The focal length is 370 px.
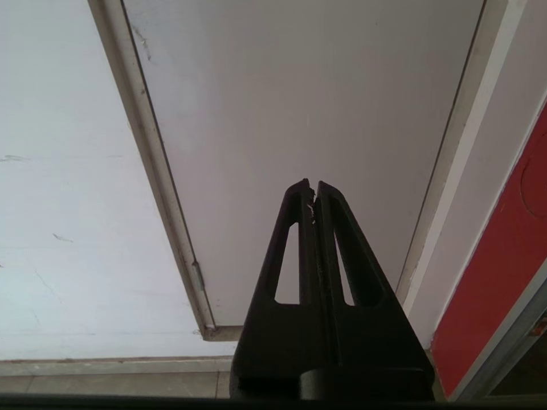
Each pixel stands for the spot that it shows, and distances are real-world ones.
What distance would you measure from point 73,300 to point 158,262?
290 mm

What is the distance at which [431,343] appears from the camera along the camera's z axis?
41.86 inches

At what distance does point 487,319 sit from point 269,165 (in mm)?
551

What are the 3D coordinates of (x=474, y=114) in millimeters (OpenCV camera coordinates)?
(335, -151, 613)

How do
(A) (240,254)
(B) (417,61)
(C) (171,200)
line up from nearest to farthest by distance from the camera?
(B) (417,61)
(C) (171,200)
(A) (240,254)

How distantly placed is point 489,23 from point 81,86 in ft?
2.006

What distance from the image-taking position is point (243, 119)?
635mm

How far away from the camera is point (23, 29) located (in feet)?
1.684

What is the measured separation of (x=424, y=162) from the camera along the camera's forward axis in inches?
27.33

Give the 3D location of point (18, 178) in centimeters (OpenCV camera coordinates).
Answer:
(-46.6, -4.9, 68.4)

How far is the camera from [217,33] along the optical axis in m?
0.542

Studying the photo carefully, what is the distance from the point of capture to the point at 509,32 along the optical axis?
51.8cm

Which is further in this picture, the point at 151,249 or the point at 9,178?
the point at 151,249

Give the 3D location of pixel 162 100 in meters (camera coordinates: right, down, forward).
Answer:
(-0.182, -0.172, 0.612)

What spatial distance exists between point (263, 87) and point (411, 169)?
0.324 metres

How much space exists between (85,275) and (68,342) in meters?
0.359

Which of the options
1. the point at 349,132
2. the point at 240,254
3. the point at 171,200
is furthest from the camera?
the point at 240,254

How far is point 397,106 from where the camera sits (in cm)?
61.9

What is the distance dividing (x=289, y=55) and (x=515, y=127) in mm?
391

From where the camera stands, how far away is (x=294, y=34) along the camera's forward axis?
1.783 ft

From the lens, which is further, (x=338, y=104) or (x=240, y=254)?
(x=240, y=254)

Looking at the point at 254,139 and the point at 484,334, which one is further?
the point at 484,334

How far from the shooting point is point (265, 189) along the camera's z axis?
2.419ft
